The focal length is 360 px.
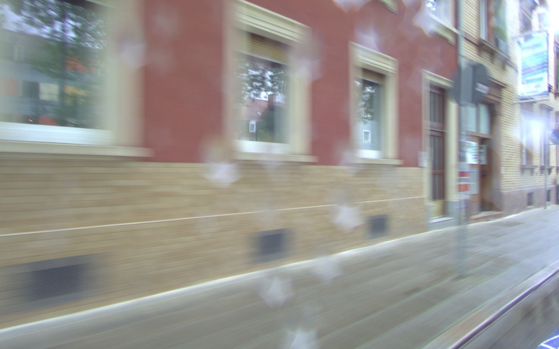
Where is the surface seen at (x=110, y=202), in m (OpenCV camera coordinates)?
(-1.73, 0.27, 3.63)

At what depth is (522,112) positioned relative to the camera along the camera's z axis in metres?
13.1

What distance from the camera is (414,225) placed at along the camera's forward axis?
305 inches

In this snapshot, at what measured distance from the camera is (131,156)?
3681mm

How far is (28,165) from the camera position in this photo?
3132 millimetres

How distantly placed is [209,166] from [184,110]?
2.34 feet

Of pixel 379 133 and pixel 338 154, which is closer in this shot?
pixel 338 154

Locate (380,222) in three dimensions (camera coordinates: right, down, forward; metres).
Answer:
(1.89, 0.87, 6.95)

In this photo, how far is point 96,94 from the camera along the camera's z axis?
12.1 ft

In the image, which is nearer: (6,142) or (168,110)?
(6,142)

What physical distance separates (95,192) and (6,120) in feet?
3.23

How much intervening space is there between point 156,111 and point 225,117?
3.06 ft

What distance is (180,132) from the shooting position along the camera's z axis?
4.15m

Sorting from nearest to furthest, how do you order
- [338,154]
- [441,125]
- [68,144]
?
1. [68,144]
2. [338,154]
3. [441,125]

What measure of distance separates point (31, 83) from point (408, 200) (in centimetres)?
670

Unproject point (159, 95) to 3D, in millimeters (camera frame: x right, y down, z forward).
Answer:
(-1338, -843, 3936)

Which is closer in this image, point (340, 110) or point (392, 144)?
point (340, 110)

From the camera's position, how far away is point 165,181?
4.03 metres

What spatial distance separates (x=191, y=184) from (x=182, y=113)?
0.81m

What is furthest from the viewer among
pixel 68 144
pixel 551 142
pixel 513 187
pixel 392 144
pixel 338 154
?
pixel 551 142

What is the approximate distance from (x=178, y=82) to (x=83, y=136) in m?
1.18

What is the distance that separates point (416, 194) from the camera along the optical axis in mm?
7929

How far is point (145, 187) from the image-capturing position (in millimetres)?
3857
